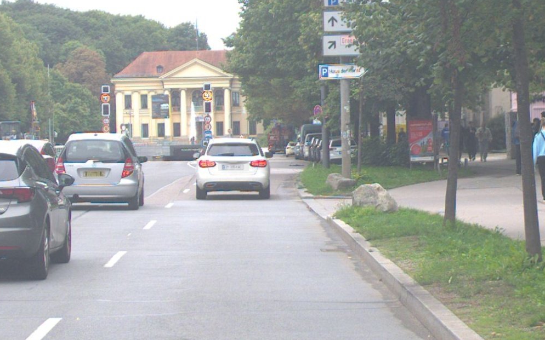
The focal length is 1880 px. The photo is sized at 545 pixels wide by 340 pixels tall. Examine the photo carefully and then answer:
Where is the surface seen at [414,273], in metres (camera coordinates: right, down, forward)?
(1.33, 0.97, 17.62)

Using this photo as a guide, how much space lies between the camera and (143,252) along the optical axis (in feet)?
74.3

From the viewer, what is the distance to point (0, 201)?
18442mm

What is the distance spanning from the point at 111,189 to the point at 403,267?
19.0 metres

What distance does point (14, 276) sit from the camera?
1878 cm

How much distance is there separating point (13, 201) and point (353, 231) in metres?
9.20

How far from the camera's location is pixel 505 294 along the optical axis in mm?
14902

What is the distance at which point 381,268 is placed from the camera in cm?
1989

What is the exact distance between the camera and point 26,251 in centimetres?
1839

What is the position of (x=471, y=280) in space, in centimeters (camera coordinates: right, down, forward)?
(171, 94, 1611)

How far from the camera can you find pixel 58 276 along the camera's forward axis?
1887 centimetres

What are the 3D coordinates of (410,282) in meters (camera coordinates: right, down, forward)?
(1.34, 1.09, 18.25)

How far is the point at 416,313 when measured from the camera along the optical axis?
15360 millimetres

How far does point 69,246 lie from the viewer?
2033cm
